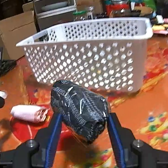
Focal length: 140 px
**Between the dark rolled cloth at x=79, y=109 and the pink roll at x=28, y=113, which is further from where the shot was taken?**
pink roll

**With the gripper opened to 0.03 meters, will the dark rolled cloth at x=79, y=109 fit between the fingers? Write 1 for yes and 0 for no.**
0

